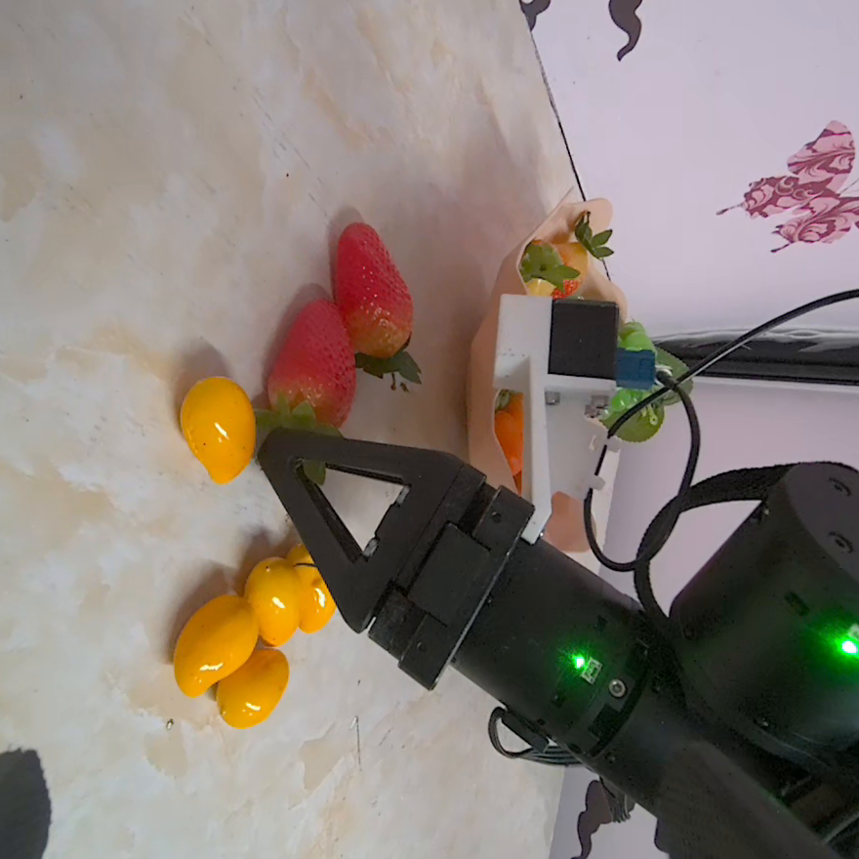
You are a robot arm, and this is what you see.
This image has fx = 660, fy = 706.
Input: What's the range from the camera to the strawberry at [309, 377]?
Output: approximately 26.9cm
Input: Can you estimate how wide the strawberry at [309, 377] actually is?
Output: approximately 3.4cm
